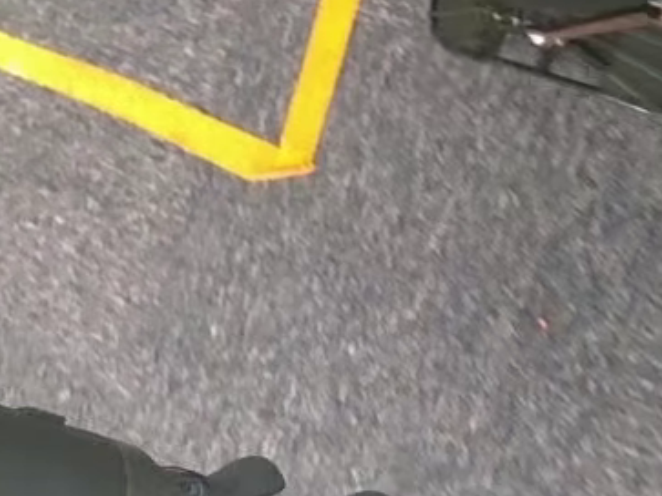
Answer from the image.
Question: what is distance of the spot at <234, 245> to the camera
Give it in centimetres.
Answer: 85.3 cm

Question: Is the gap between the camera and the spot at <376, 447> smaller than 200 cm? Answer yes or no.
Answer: yes

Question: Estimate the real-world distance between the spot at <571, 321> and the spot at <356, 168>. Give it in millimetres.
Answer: 251 mm

